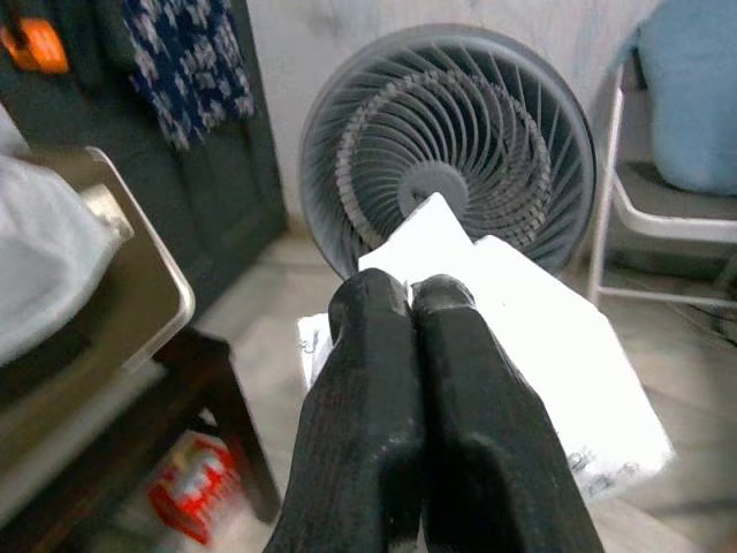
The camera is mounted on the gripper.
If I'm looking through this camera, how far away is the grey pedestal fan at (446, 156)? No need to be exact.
40cm
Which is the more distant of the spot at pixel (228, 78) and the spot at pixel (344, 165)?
The spot at pixel (228, 78)
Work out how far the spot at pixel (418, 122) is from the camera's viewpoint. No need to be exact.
39cm
